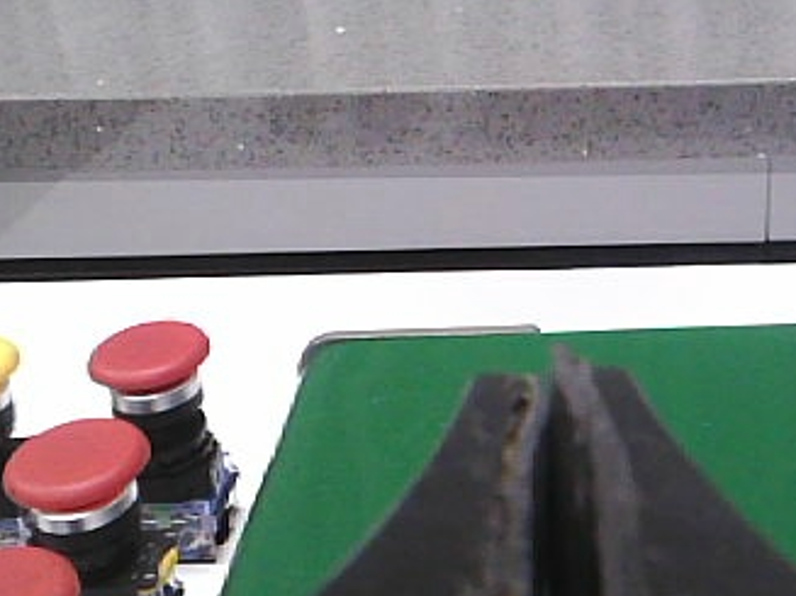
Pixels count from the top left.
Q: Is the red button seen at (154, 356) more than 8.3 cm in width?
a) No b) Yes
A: a
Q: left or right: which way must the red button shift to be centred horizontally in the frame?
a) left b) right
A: b
